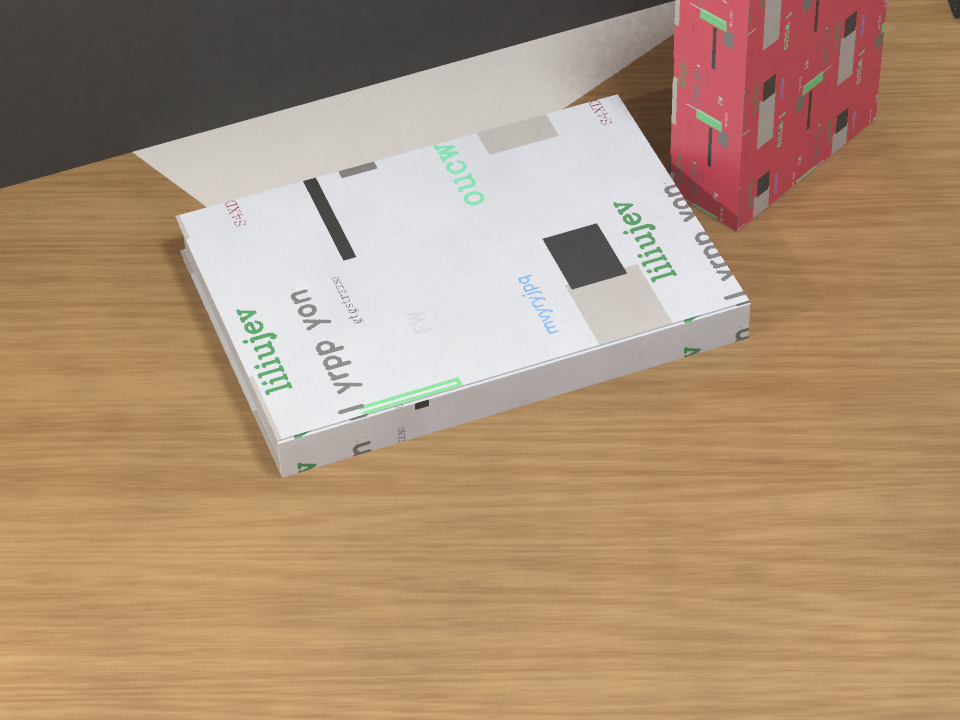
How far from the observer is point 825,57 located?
116.2 cm

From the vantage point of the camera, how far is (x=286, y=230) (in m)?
1.158

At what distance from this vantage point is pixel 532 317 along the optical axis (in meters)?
1.121

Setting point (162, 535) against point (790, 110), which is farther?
point (790, 110)

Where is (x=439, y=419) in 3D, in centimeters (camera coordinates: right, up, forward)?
(-1.5, -2.3, 110.5)

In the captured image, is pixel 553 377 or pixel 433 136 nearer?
pixel 553 377

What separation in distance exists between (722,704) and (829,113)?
286 mm

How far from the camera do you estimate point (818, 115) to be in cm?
118.3

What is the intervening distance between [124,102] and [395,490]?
223 mm

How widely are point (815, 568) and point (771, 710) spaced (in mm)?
67

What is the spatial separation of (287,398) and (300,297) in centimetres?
5.4

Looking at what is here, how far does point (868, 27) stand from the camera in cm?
117.7

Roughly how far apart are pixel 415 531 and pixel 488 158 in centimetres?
18.4

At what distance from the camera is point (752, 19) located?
110.2 centimetres

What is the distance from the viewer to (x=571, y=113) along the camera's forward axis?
1.202 m

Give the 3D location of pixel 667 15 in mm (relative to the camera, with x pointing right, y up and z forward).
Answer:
(82, 150, 1275)

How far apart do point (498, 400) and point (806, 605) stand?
14.6 cm

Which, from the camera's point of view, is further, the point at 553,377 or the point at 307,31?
the point at 307,31

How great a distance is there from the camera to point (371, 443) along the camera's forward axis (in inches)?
43.29

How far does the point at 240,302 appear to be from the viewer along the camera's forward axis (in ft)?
3.710

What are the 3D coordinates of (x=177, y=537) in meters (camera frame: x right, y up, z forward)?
(-0.111, -0.065, 1.075)
